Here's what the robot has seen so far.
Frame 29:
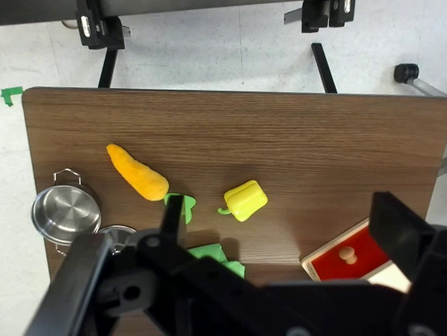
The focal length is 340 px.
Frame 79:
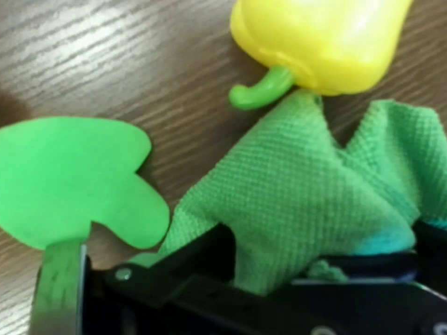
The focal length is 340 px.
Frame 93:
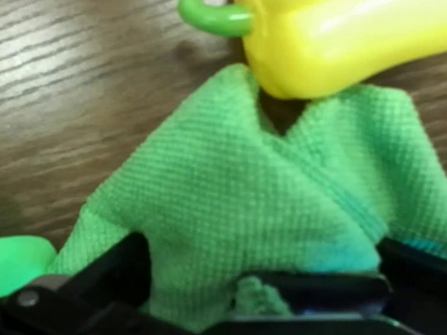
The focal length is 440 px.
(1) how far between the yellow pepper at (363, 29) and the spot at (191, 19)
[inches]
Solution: ~1.9 in.
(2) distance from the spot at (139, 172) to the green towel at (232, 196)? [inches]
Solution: ~1.1 in.
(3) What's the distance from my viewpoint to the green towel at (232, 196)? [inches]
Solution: ~4.7 in.
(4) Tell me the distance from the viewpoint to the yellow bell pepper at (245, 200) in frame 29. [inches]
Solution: ~19.7 in.
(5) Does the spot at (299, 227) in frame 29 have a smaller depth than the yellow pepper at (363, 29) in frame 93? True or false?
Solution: False.
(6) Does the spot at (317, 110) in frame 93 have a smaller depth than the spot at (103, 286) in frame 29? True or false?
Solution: False.
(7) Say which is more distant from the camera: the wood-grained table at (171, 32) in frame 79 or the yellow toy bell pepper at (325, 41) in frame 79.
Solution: The wood-grained table.
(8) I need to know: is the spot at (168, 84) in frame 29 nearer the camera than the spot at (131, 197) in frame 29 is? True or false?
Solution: False.
